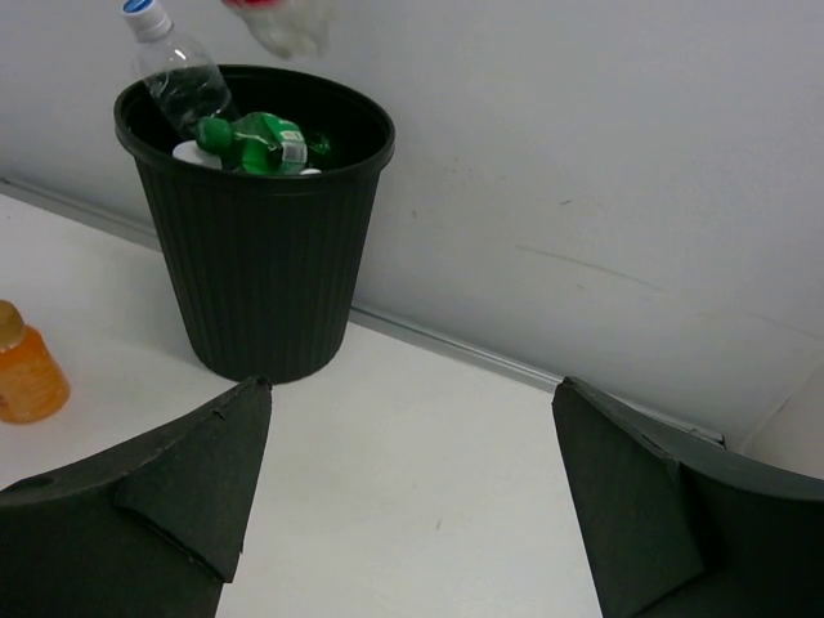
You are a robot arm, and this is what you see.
The green bottle at <264, 144> lands on which side, right or left, if the image is flipped side-to-side?

right

If grasping right here misses the green bottle at <264, 144>, was the gripper too far to the right or left in the camera view?

right

